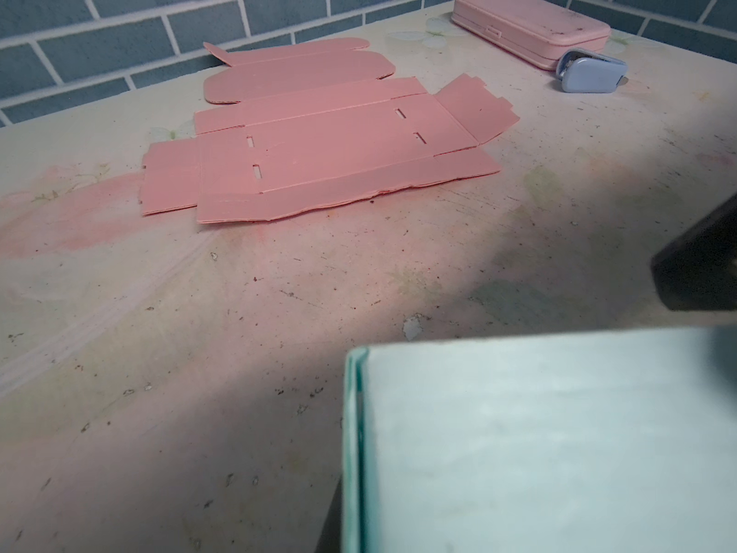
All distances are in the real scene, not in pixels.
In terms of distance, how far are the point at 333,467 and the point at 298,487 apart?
16 mm

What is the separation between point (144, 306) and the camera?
0.182 m

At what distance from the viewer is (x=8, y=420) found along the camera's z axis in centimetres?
14.2

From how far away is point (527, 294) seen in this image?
0.617 feet

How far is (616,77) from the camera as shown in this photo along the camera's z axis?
34.0cm

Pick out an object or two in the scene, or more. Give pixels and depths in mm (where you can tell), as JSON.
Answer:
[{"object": "flat pink box blank", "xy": [324, 149], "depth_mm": 280}, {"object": "blue panel", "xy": [555, 431]}]

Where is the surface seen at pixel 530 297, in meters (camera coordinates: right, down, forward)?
(0.097, 0.013, 0.187)

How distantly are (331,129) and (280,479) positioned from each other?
10.72 inches

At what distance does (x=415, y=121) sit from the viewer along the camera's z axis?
31.0 cm

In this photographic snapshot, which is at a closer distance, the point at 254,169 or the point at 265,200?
the point at 265,200

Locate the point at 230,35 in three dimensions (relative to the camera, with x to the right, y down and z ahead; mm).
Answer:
(-176, -284, 414)

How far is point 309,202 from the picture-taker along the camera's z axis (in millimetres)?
234

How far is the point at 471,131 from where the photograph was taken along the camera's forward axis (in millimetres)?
297

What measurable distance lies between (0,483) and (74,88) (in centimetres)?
39.0

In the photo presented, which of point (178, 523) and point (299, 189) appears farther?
point (299, 189)

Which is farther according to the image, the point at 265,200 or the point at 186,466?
the point at 265,200

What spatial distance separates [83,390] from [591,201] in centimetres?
34.2

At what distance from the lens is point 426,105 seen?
1.086ft
